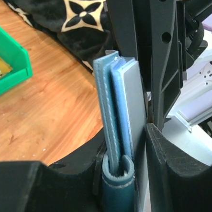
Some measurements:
The green bin at column 13, row 81 sits on which side of the fingers, left or right?
[1] left [2] right
1
Compute the distance along the gripper's forward axis from the finger tips to the green bin at column 13, row 81.
[1] 0.252 meters [2] 0.132 meters
1
